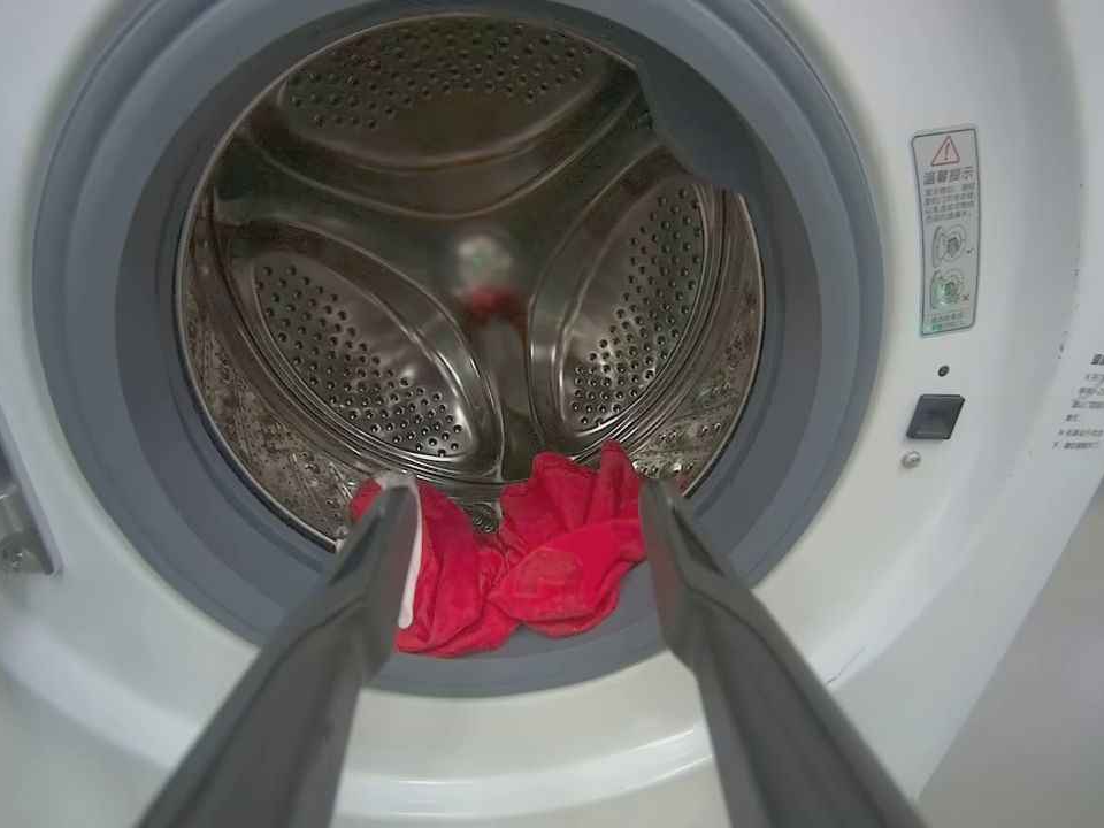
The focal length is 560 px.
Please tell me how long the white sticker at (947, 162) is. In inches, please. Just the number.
3.2

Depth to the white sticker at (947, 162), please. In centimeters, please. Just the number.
20.5

